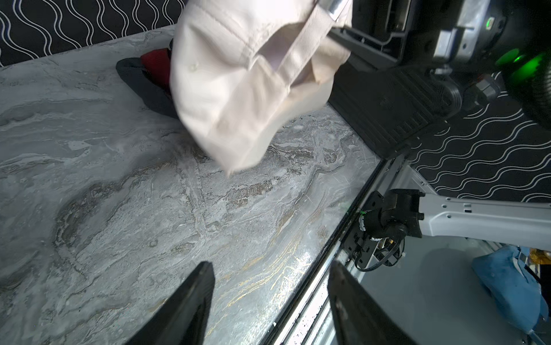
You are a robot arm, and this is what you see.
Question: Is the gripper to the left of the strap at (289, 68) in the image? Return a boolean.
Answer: True

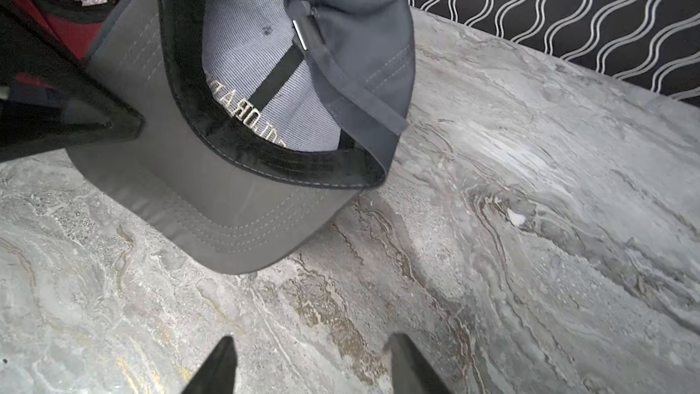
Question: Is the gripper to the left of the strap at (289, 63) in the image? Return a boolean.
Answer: False

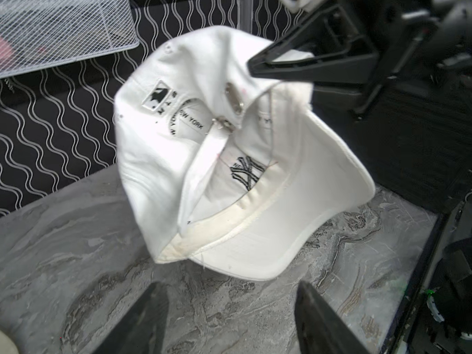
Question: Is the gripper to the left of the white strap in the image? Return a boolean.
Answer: False

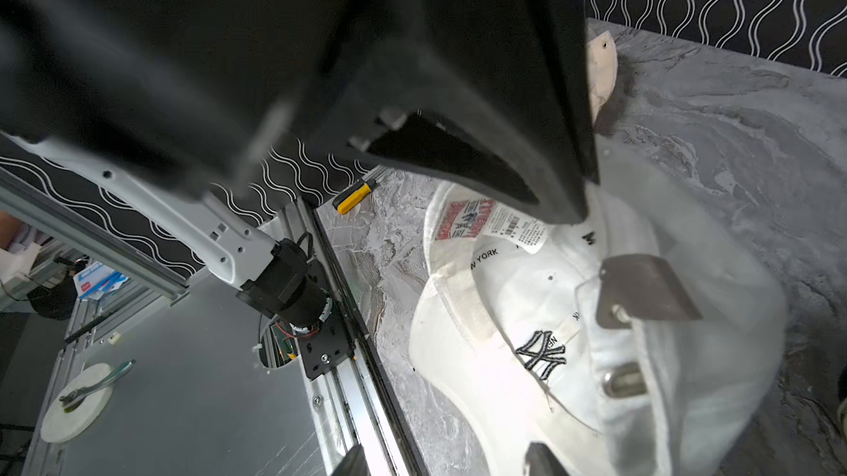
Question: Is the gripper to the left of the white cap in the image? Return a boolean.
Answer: True

